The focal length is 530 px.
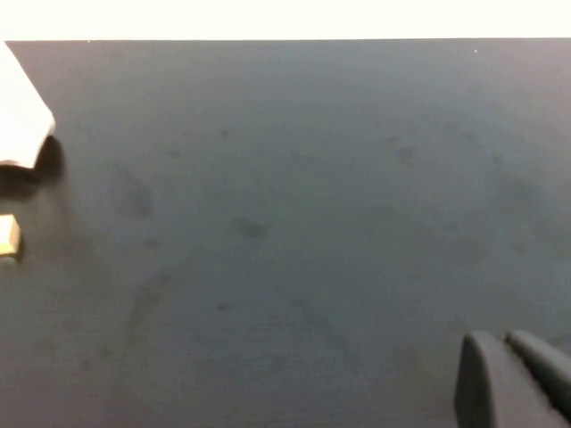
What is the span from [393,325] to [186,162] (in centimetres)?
16.7

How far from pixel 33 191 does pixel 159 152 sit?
0.258 feet

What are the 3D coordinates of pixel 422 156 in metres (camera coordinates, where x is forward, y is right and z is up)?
(0.360, 0.097, 0.043)

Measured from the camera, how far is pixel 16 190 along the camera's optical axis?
0.314 meters

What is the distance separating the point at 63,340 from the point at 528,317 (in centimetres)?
22.2

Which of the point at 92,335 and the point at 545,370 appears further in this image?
the point at 92,335

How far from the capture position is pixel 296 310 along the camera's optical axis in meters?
0.263

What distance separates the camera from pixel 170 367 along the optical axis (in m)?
0.239

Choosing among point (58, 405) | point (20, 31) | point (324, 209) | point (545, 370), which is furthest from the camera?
point (20, 31)

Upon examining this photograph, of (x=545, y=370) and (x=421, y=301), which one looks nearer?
(x=545, y=370)

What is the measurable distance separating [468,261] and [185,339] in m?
0.155

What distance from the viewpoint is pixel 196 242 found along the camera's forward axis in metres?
0.295

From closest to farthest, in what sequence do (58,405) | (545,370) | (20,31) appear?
(545,370) → (58,405) → (20,31)

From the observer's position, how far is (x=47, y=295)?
0.265 meters

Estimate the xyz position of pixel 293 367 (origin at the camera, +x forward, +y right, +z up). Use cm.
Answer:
(24.1, 0.7, -6.6)

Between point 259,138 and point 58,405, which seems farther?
point 259,138

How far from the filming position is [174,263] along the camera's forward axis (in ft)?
0.929

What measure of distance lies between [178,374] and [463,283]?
15.0cm

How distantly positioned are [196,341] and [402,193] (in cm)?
15.8

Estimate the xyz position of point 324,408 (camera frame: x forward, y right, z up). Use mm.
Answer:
(228, 20, -80)

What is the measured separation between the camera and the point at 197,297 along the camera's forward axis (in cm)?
26.8

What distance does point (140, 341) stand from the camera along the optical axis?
0.249 meters

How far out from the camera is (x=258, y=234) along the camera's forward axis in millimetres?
299
